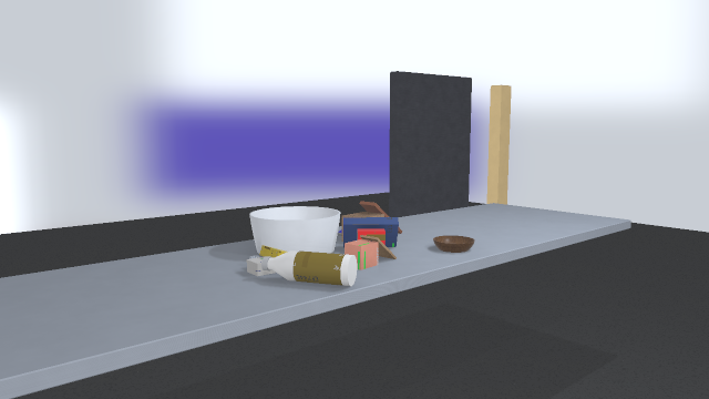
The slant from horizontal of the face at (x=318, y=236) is 80°.
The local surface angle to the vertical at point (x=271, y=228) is 8°.
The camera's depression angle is 8°.
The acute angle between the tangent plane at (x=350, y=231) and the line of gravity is 39°.
